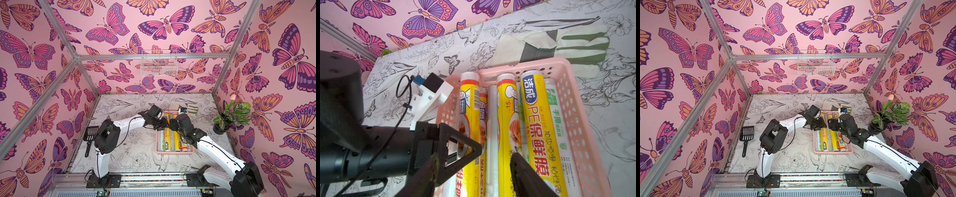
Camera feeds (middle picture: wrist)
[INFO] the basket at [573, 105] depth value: 6.8 inches
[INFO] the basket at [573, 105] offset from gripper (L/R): 6.0 inches right
